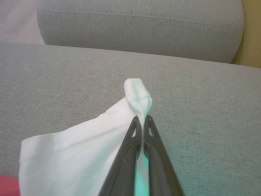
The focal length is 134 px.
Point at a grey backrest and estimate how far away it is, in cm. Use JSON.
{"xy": [140, 27], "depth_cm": 32.0}
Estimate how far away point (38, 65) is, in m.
0.194
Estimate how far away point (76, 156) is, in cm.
12.8
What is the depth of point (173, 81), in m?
0.176
